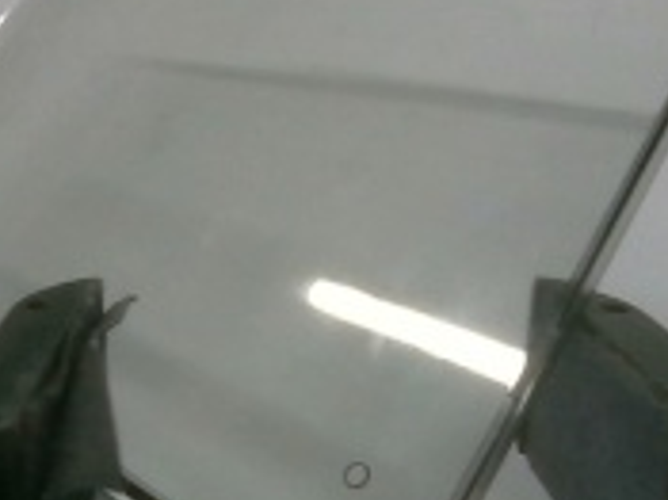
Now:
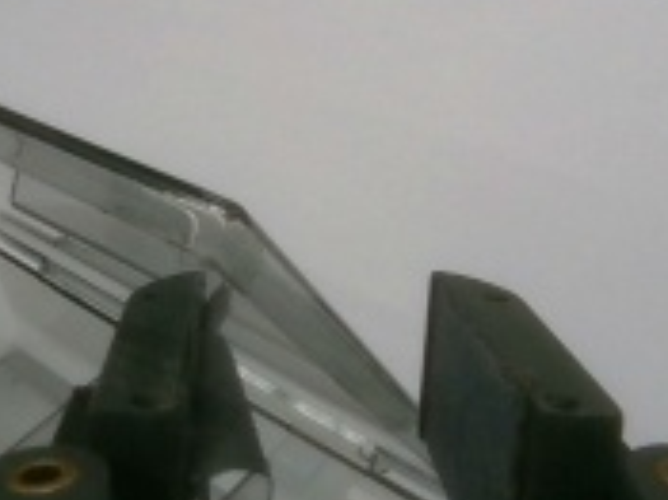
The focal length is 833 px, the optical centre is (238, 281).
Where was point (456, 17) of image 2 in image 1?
out of view
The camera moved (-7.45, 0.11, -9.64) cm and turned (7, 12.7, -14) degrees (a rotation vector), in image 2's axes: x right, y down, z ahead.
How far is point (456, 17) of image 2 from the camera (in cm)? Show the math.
In image 1: out of view, so can't triangulate
Depth by eye ≈ 44.1 cm
